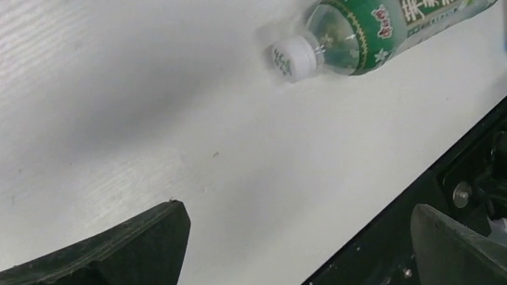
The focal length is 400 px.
After turning the image a quarter turn clockwise, would the bottle near (385,12) sit above or below the white cap near (292,50)?
below
Which thirds line could the bottle near (385,12) reach without crossing the centre of the frame: right or left?
right
